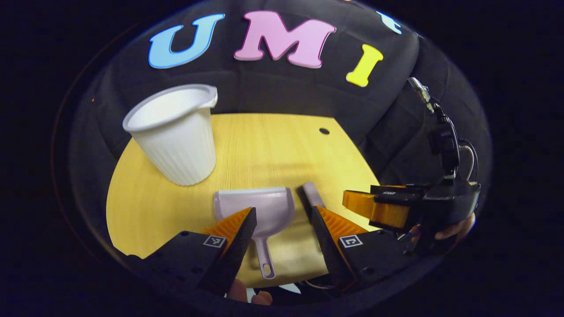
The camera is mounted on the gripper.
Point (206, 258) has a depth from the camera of 5.0 cm.
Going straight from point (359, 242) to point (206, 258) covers 9.0 cm.
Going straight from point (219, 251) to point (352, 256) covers 7.5 cm.
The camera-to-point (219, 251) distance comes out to 6.0 cm.
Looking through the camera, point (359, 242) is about 6.4 cm away.
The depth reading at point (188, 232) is 7.2 cm.
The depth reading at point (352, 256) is 5.3 cm.
